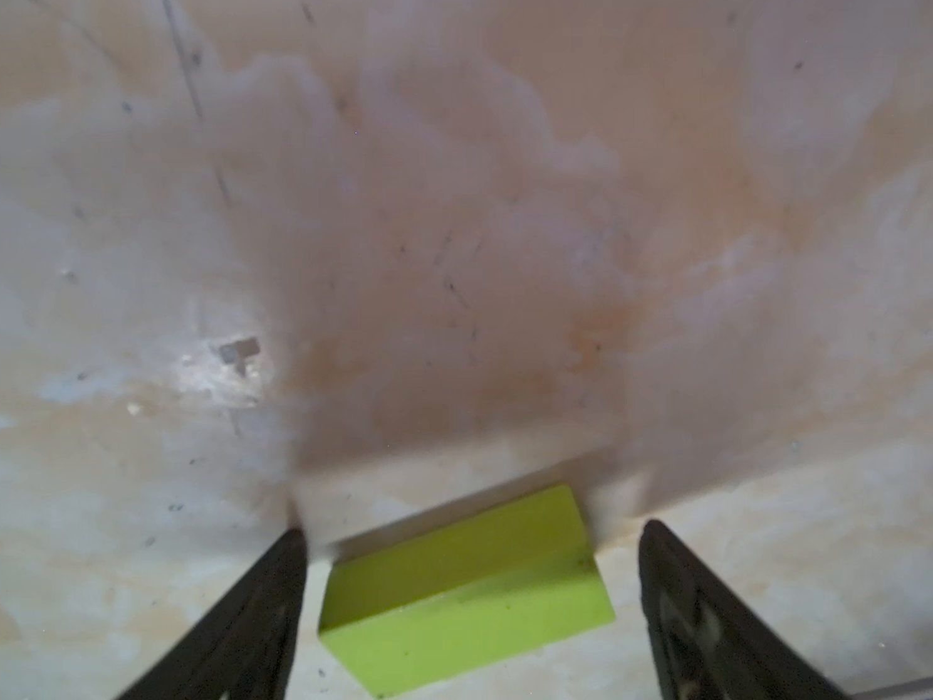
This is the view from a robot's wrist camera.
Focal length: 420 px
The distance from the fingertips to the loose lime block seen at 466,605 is 0.008 meters.
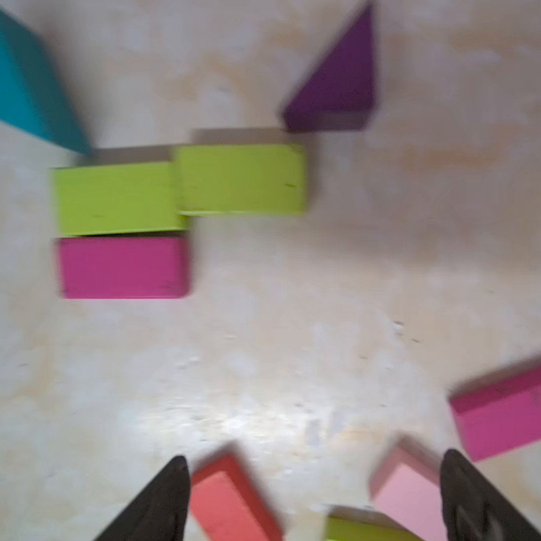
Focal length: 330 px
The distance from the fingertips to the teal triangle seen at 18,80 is 0.186 meters.
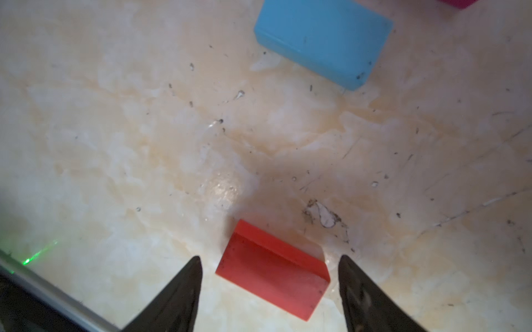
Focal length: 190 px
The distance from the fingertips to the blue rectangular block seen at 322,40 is 0.107 meters.
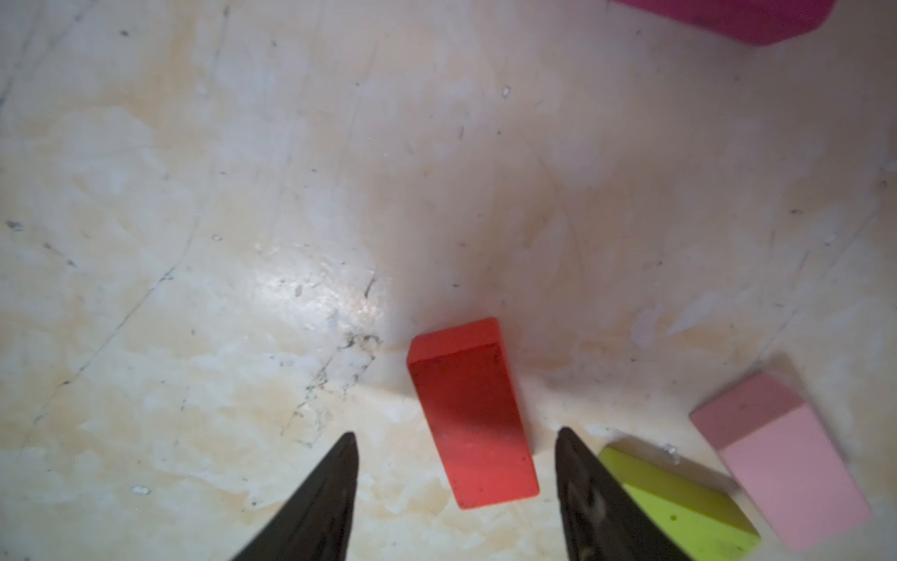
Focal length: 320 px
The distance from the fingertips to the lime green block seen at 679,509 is 0.089 meters.
